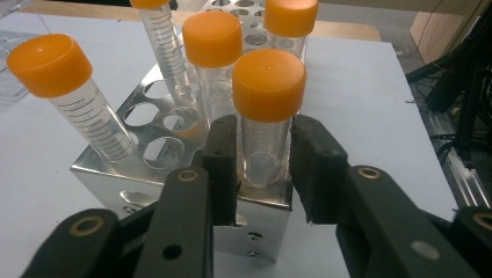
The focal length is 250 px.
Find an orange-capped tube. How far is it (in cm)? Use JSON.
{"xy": [48, 63], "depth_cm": 7.6}
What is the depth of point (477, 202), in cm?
94.6
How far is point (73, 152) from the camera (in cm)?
21.5
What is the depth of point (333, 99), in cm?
26.3
